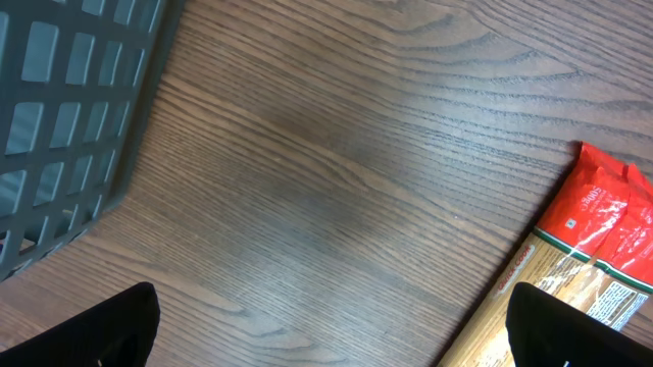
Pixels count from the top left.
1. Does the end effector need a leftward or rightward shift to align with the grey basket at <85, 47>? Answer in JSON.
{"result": "left"}
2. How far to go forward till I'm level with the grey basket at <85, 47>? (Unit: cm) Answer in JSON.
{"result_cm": 10.7}
